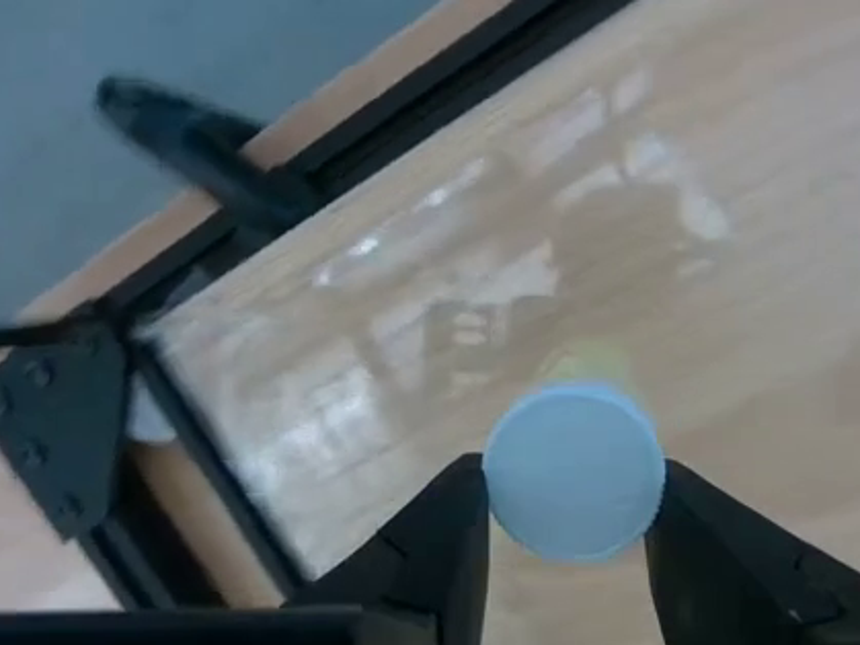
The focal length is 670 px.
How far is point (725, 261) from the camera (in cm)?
15.4
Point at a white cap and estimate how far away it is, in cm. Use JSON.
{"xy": [575, 454], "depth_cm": 9.4}
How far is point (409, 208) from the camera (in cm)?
16.1
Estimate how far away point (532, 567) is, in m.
0.176
